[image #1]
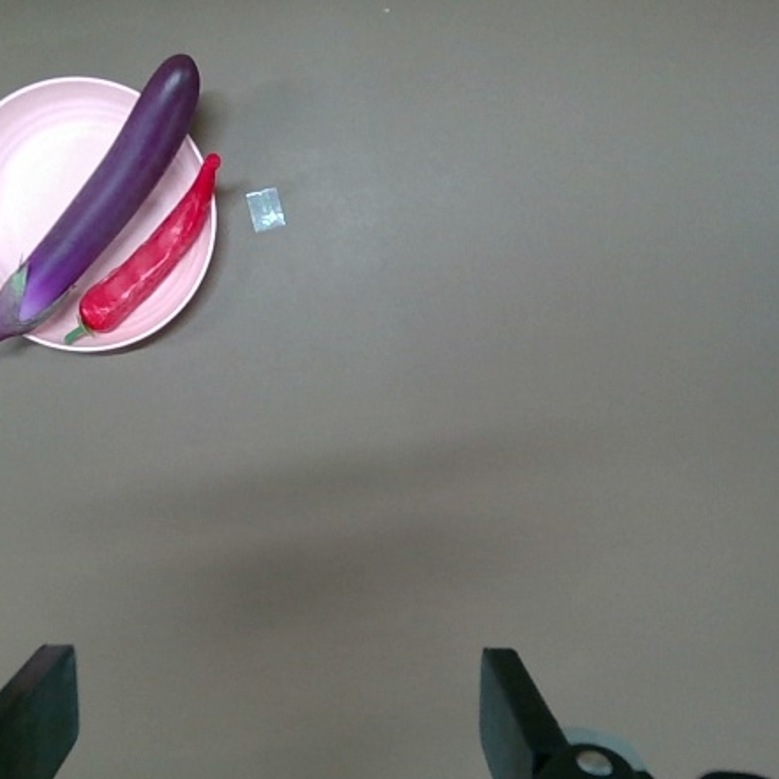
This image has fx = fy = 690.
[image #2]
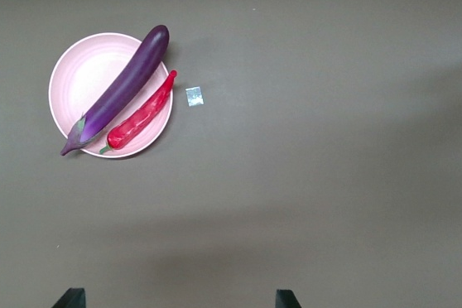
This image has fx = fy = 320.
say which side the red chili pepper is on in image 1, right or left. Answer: left
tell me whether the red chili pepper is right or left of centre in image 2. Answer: left
